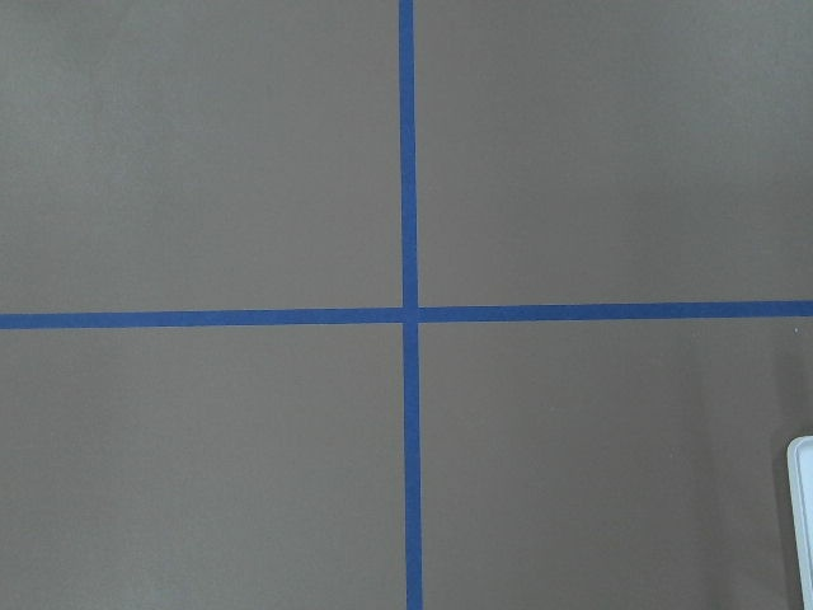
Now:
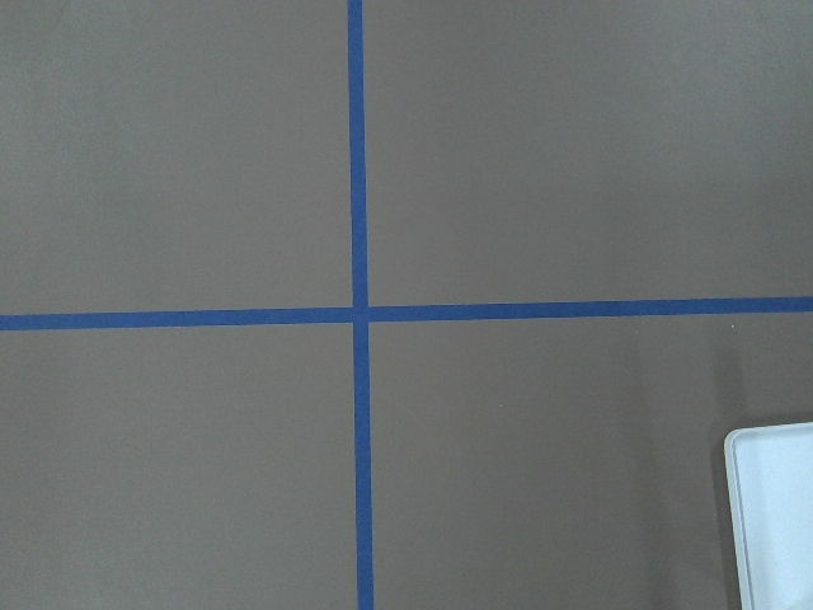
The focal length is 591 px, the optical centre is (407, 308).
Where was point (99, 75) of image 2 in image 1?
[156, 79]
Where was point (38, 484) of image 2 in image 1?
[96, 479]
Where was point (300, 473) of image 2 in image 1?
[350, 473]
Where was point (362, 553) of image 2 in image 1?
[411, 555]
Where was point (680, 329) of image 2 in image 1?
[740, 332]
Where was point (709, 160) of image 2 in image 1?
[771, 158]
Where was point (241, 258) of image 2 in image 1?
[293, 258]
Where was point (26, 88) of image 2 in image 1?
[86, 93]
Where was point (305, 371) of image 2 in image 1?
[355, 371]
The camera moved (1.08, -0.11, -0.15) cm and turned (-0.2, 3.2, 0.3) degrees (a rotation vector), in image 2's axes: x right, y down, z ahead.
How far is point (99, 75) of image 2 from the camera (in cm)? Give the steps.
Match in image 1: (156, 79)
Lens distortion: small
Corrected for the turn = (156, 79) rotated by (0.2, -3.2, -0.3) degrees = (114, 72)
Disparity in x = 114 - 99 = 15 px
Pixels from centre = 114 - 407 = -293 px
Depth = (focal length · move right - pixels from centre · move ahead) / disparity = (591 · 1.08 - (-293) · (-0.15)) / 15 = (638.28 - 43.95) / 15 = 594.33 / 15 = 39.6 cm
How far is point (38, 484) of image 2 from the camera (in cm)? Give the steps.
Match in image 1: (96, 479)
Lens distortion: small
Corrected for the turn = (96, 479) rotated by (0.2, -3.2, -0.3) degrees = (54, 484)
Disparity in x = 54 - 38 = 16 px
Pixels from centre = 54 - 407 = -353 px
Depth = (focal length · move right - pixels from centre · move ahead) / disparity = (591 · 1.08 - (-353) · (-0.15)) / 16 = (638.28 - 52.95) / 16 = 585.33 / 16 = 36.6 cm
